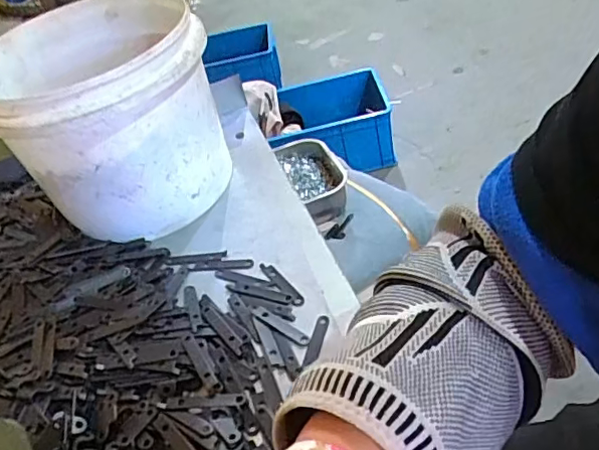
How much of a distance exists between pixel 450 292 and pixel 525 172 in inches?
3.06

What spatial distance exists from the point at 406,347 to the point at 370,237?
54.4 cm

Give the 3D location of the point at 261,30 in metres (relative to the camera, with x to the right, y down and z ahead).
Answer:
(-0.154, -0.801, 2.307)

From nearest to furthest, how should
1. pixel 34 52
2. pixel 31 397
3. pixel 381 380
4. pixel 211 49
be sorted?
pixel 381 380
pixel 31 397
pixel 34 52
pixel 211 49

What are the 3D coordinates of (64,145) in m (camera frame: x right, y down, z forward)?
(-0.171, -0.058, 0.415)

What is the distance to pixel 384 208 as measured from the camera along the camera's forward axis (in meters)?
0.836

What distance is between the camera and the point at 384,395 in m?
0.241

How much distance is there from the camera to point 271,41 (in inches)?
90.60

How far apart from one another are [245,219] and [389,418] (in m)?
0.287

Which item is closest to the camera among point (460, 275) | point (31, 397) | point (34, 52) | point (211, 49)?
point (460, 275)

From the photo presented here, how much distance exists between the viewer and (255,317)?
1.317 feet

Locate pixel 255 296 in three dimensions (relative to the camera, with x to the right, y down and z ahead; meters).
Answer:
(-0.032, 0.053, 0.418)

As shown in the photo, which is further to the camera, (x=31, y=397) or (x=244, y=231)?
(x=244, y=231)

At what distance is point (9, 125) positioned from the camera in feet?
1.329

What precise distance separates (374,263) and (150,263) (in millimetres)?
390

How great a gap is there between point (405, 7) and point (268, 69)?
65.6 cm

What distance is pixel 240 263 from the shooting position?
45.1cm

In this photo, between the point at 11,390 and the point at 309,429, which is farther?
the point at 11,390

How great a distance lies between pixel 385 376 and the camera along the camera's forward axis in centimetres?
24.9

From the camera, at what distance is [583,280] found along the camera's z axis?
0.899 feet

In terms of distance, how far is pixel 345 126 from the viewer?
1685 millimetres

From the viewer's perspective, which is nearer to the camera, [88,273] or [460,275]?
[460,275]

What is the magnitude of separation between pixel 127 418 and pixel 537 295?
0.252 metres
